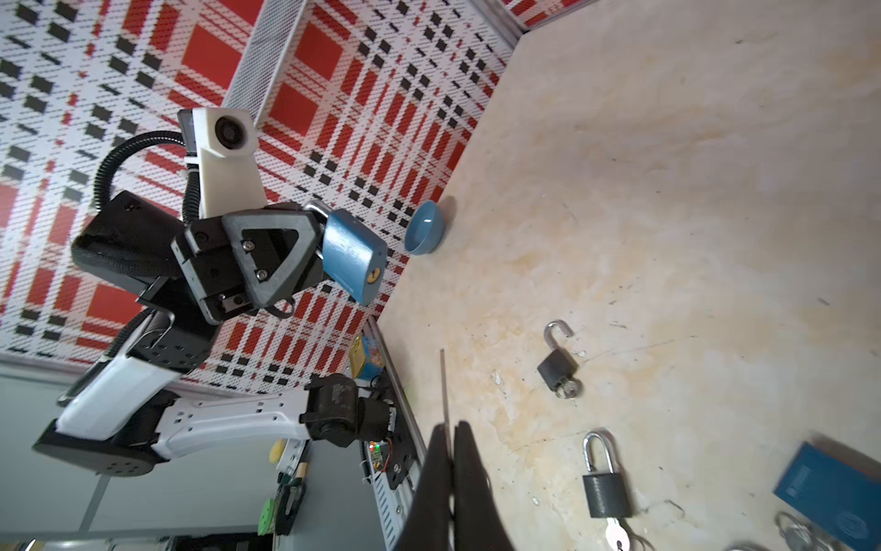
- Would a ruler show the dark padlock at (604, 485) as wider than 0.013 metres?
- Yes
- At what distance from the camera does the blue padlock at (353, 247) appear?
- About 0.177 metres
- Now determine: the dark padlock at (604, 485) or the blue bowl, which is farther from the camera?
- The blue bowl
